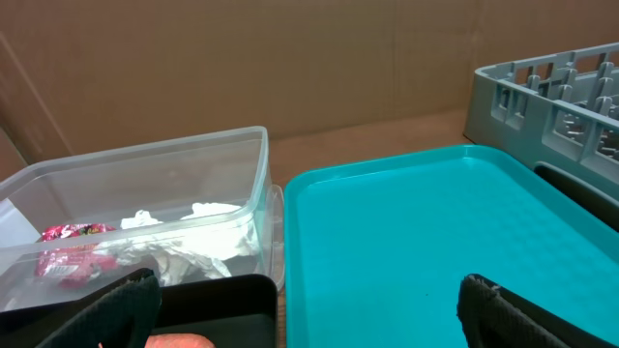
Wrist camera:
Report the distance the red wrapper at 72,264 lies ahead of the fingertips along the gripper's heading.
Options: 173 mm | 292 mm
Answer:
173 mm
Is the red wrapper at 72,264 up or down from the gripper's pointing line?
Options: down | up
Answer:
down
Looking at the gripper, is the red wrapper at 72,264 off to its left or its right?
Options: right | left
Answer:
left
